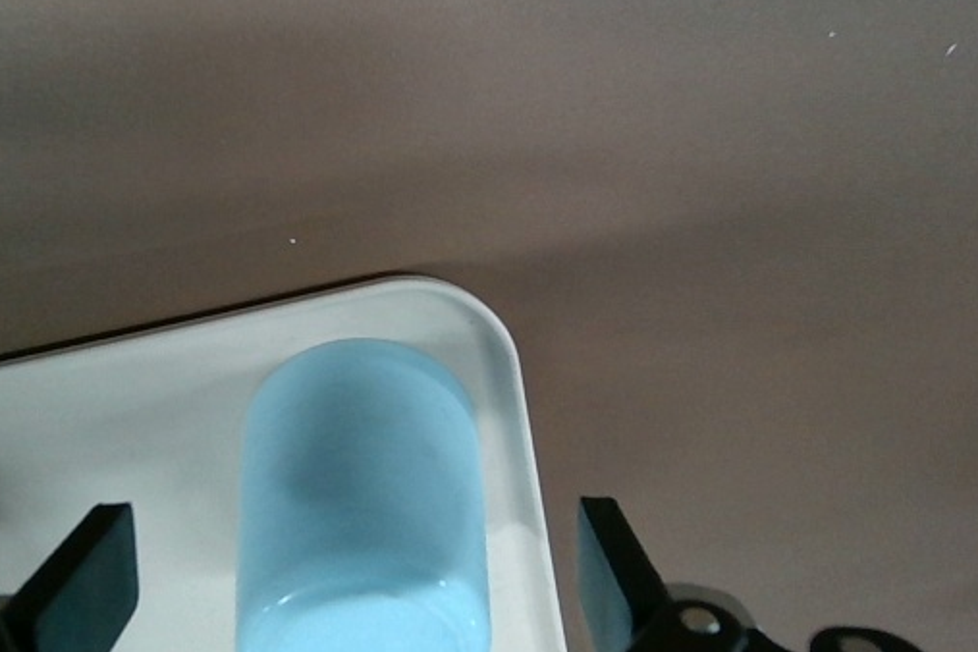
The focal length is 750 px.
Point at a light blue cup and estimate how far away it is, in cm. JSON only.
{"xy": [359, 517], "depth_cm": 16.5}
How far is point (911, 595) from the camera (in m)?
0.286
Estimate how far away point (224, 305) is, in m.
0.225
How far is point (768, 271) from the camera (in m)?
0.237
